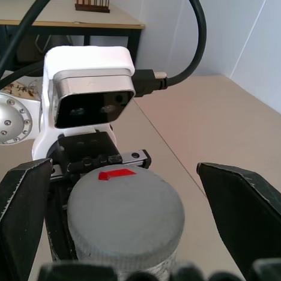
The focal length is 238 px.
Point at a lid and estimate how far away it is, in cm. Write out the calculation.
Location: (125, 209)
Edges: (67, 203), (180, 237)
Span in the image = sqrt((180 - 67)^2 + (237 - 203)^2) = 118 px
Physical span: about 4.6 cm
Distance from the camera = focal length * physical span / span in the image = 238 * 4.6 / 118 = 9.3 cm
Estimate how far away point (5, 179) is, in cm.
7.2
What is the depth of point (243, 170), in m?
0.079
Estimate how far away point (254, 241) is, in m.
0.069
